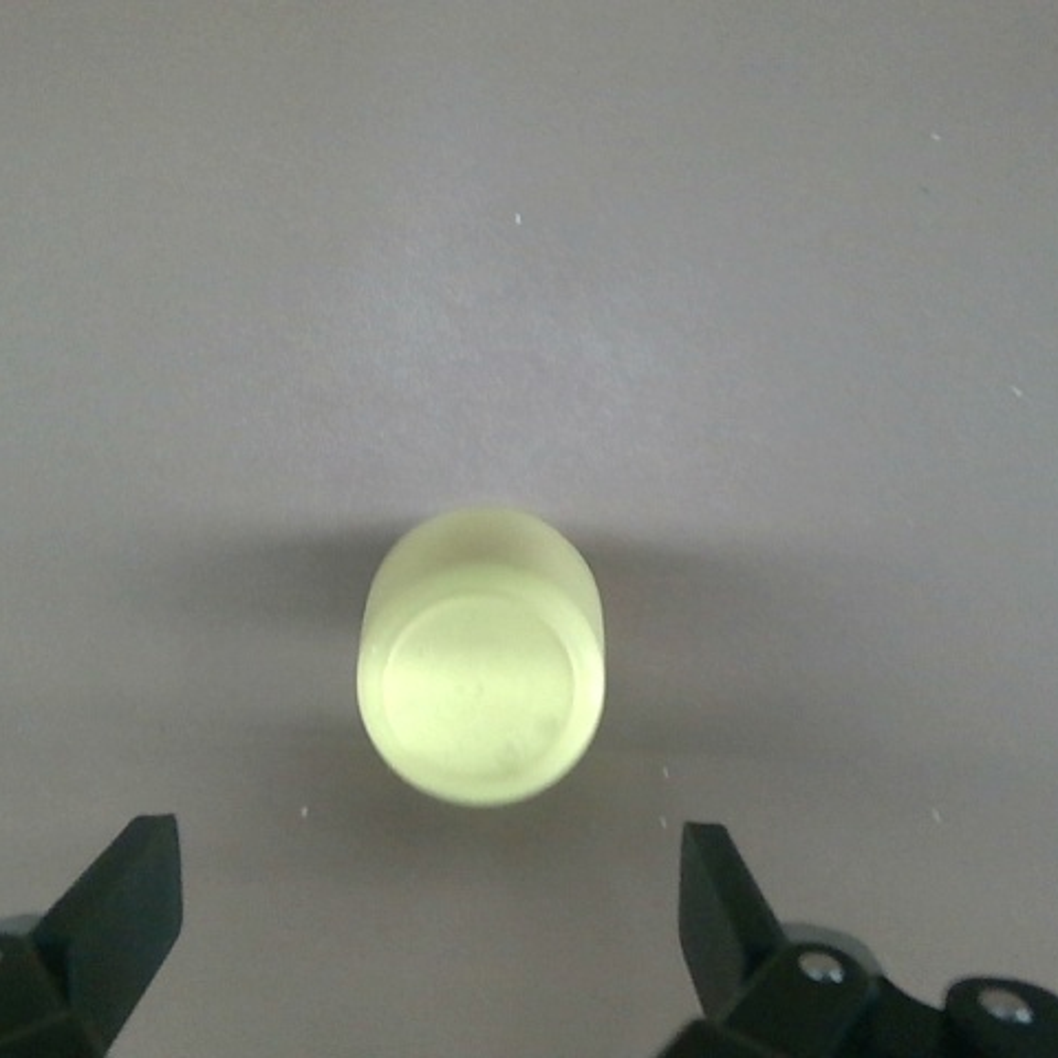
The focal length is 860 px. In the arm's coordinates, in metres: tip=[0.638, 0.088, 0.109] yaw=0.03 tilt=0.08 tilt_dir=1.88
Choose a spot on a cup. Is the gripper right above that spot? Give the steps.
Cup: at (481, 682)
Going straight down, the gripper lands at: (449, 791)
Offset right in the picture ≈ 0.008 m
Offset up in the picture ≈ 0.026 m
Picture right, in the arm's axes = (cos(yaw), sin(yaw)) = (cos(0.03), sin(0.03)) = (1.000, 0.030)
Picture up, in the arm's axes = (-sin(yaw), cos(yaw)) = (-0.030, 1.000)
Move = offset right × picture right + offset up × picture up = 0.008 × (1.000, 0.030) + 0.026 × (-0.030, 1.000) = (0.007, 0.026) m
Goal = tip + move = (0.638, 0.088) + (0.007, 0.026) = (0.645, 0.114) m
Length of the move = √(0.007² + 0.026²) = 0.027 m
Lined up (within 0.02 m)? 0.027 ≥ 0.02, so no
